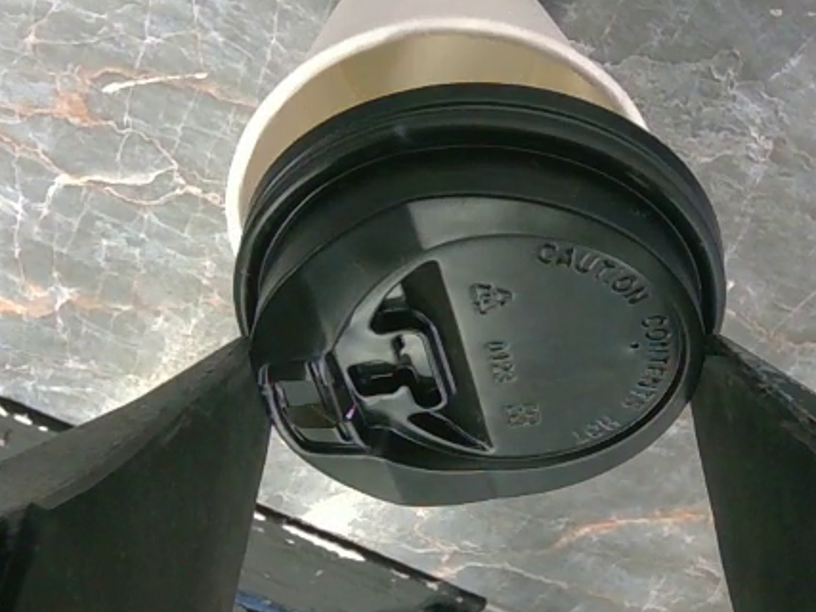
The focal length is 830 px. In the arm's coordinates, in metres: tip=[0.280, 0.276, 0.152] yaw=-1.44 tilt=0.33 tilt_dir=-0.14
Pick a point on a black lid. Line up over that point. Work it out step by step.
Black lid: pixel (484, 306)
Where the gripper would land: (480, 353)
Gap right in the picture ≈ 0.000 m
Gap up in the picture ≈ 0.017 m
Picture right, in the arm's axes = (cos(yaw), sin(yaw)) = (cos(-1.44), sin(-1.44)) = (0.130, -0.991)
Picture up, in the arm's axes = (-sin(yaw), cos(yaw)) = (0.991, 0.130)
Move = gap right × picture right + gap up × picture up = 0.000 × (0.130, -0.991) + 0.017 × (0.991, 0.130) = (0.017, 0.002) m
New position = tip + move = (0.280, 0.276) + (0.017, 0.002) = (0.297, 0.278) m
Distance to move = √(0.017² + 0.002²) = 0.017 m
Lined up before moving (within 0.02 m)? 0.017 < 0.02, so yes
